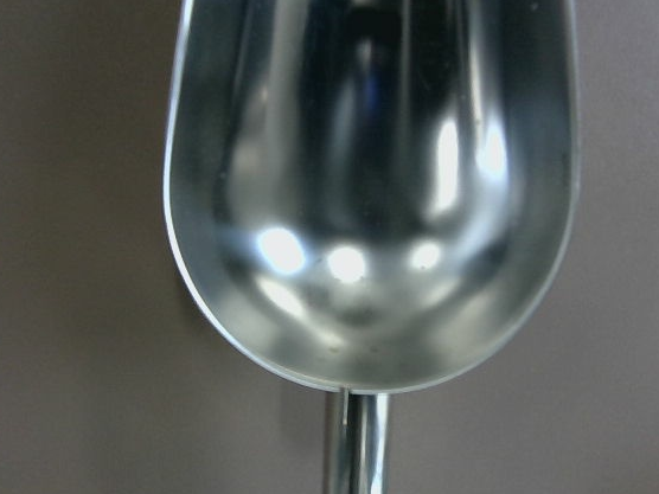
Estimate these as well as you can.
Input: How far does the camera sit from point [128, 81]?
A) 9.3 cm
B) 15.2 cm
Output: B
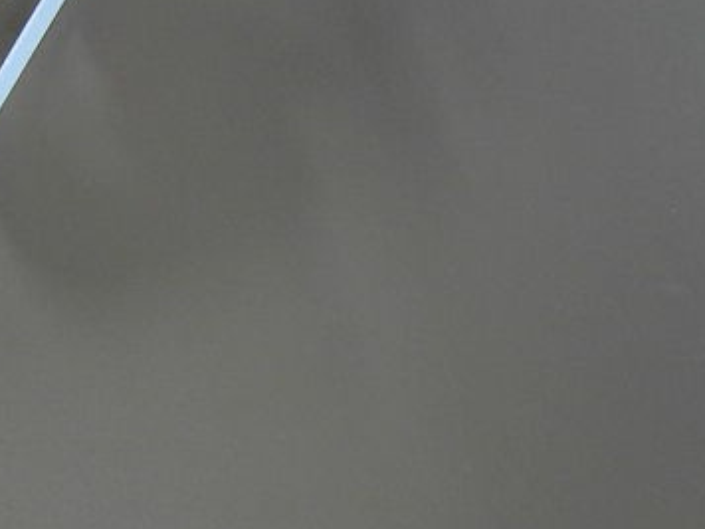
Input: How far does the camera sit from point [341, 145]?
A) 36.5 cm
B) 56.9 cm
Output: A
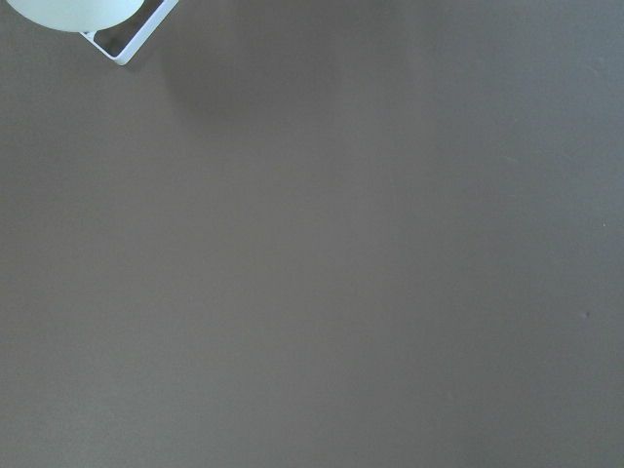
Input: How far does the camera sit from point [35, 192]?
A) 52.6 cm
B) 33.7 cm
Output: B
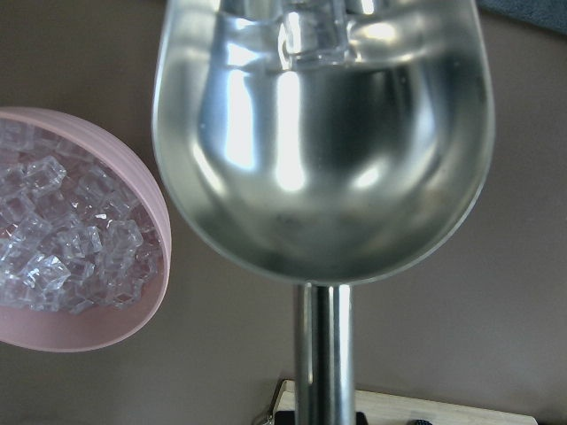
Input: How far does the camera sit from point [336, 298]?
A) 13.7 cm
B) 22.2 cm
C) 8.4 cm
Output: C
